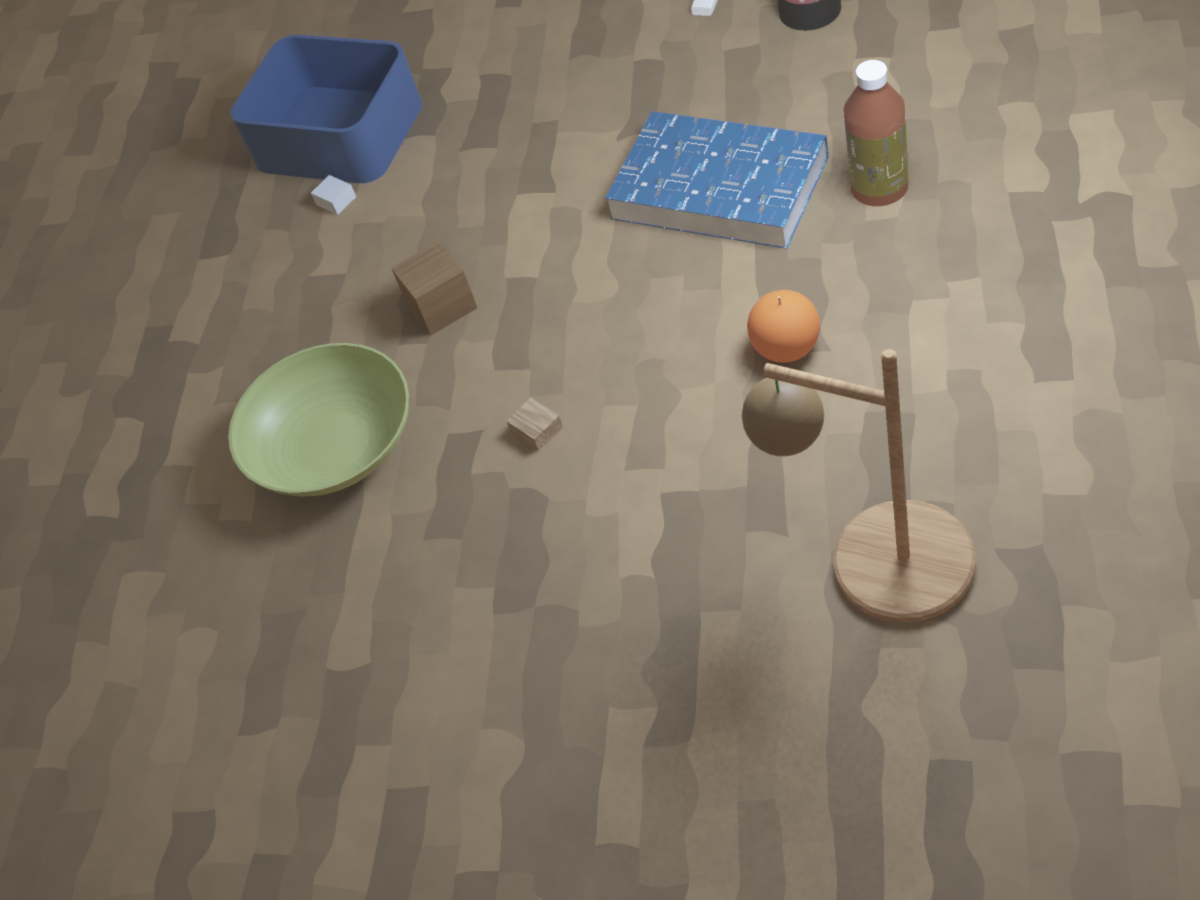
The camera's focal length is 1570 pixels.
(1) Say the depth of the bottle at 876,138.
Solution: 1.62 m
(2) What distance separates the block at 333,194 from the camera?
Solution: 1.85 m
(3) Estimate how far from the lens the point at 503,106 is.
Solution: 1.92 m
(4) How far does the bowl at 319,419 lie from the point of view of this shot?
Solution: 1.67 m
